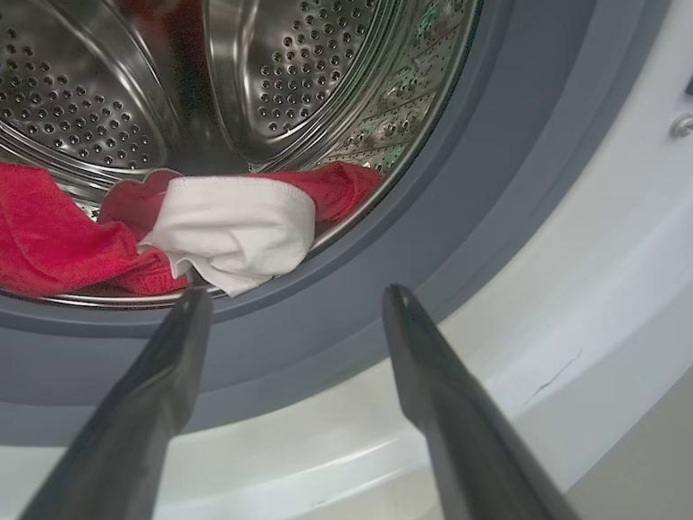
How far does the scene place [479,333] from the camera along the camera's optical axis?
17.4 centimetres

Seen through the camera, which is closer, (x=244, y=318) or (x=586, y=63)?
(x=586, y=63)

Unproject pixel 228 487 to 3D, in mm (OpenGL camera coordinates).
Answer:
(-51, -98, -191)

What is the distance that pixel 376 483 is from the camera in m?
0.215

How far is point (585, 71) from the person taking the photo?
0.114 meters

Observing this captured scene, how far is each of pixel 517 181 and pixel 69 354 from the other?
192mm

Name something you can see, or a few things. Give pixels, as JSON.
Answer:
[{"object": "clothes", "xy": [28, 225]}]

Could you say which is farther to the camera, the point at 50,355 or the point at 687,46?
the point at 50,355

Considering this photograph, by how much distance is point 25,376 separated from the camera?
17.1cm

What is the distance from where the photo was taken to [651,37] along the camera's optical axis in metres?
0.115

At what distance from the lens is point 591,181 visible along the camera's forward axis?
0.466ft

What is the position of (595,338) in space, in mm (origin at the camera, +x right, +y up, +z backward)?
(97, -31, -186)

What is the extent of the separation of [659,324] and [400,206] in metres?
0.110

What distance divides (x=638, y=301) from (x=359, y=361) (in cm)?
10.8

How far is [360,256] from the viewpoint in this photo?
0.184 metres

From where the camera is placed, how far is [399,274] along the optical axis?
16.5 centimetres

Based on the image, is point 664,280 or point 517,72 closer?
point 517,72
